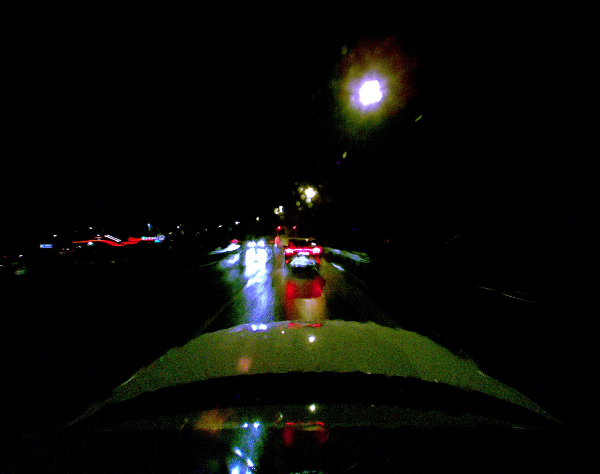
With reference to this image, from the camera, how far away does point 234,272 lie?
1022cm

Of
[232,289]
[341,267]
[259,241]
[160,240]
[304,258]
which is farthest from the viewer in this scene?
[259,241]

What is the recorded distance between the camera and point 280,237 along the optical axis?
27.1 meters

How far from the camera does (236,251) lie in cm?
2551

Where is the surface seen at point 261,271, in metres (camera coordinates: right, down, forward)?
(-1.95, 1.61, 10.29)

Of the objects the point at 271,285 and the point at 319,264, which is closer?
the point at 271,285

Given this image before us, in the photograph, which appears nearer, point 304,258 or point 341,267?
point 304,258

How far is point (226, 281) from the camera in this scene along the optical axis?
815 cm

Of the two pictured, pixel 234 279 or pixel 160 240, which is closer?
pixel 234 279

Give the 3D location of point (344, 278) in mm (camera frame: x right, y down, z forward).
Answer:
(1449, 1539, 8136)

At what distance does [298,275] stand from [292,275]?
0.43 meters

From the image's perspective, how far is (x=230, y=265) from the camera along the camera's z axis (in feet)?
42.0

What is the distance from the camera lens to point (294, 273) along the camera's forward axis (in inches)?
368

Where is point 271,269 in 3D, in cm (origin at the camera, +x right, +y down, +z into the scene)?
(-156, 160, 1061)

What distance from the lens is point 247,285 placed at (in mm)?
7327

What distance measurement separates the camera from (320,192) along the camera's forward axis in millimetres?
35646

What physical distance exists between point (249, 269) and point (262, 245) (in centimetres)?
2452

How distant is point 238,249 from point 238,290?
74.6 ft

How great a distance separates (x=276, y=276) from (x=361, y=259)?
11.8ft

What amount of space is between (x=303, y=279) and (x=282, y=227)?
19.6 m

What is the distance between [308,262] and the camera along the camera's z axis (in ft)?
31.5

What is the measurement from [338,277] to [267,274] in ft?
10.1

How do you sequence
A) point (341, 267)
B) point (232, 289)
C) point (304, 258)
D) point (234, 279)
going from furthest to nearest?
point (341, 267) > point (304, 258) > point (234, 279) > point (232, 289)
